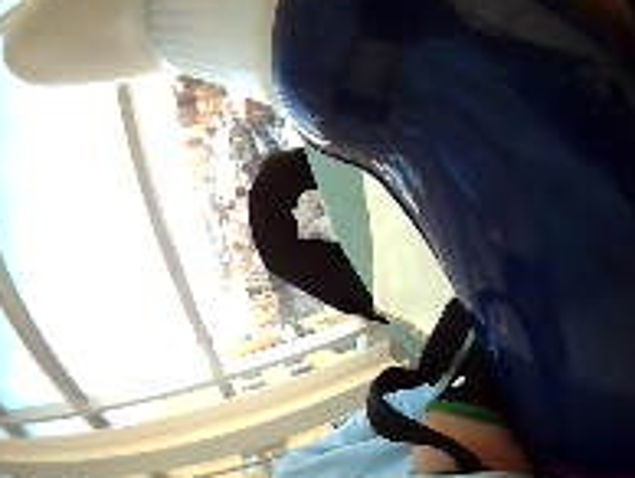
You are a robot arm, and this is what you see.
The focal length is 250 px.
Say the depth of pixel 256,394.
1.344 m
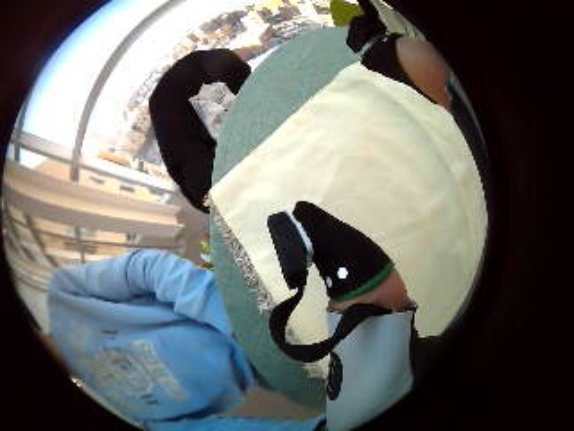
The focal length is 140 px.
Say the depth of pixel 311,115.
0.144 m
